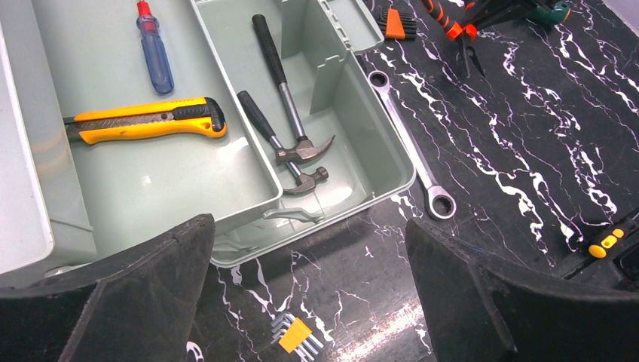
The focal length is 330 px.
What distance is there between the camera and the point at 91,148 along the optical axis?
0.281m

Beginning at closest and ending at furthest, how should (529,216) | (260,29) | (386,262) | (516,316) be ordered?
(516,316) → (386,262) → (529,216) → (260,29)

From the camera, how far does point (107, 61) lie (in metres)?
0.309

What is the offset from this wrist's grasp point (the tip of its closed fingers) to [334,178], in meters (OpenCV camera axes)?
(0.029, -0.025, 0.271)

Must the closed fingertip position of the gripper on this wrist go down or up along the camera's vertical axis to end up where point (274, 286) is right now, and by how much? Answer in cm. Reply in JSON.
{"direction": "down", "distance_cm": 10.1}

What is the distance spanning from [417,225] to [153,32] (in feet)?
1.023

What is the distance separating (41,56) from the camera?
0.232 m

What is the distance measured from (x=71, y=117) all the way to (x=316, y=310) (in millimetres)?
309

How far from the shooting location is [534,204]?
43.5 centimetres

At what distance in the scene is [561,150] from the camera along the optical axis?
0.464 m

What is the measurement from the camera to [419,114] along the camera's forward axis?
1.532ft

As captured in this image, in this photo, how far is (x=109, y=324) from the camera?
0.243 ft

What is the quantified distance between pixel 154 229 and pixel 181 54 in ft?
0.568

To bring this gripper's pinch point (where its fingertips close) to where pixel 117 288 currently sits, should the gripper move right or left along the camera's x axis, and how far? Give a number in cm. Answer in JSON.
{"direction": "left", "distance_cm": 4.5}

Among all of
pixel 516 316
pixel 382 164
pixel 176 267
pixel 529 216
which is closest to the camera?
pixel 516 316

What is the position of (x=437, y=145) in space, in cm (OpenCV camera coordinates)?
(17.3, -5.4, 45.3)

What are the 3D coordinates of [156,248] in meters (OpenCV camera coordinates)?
(-0.049, 0.020, 0.101)

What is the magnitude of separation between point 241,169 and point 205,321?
0.193 meters

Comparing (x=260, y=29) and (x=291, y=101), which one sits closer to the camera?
(x=291, y=101)

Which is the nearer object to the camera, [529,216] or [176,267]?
[176,267]

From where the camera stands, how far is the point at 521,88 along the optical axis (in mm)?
494

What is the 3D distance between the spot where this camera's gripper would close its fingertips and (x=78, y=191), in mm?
161

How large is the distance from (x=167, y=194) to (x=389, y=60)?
0.379 meters

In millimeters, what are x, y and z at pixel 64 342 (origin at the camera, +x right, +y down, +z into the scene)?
(-48, 30, 61)

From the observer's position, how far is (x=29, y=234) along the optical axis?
0.645 ft

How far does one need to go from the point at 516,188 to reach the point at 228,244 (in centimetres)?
38.7

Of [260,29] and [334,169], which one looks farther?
[260,29]
